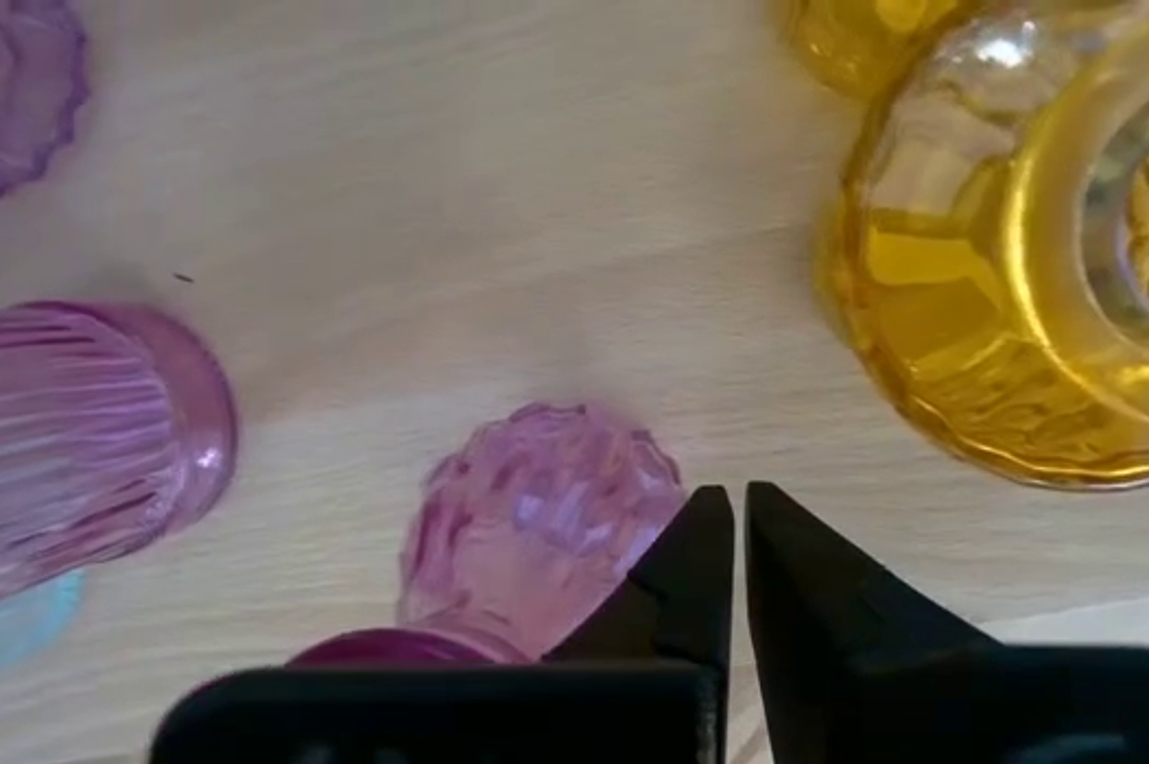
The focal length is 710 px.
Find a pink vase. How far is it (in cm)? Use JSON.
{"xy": [95, 402], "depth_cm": 14.8}
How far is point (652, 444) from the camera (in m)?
0.180
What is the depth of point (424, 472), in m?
0.185
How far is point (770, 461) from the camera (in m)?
0.179
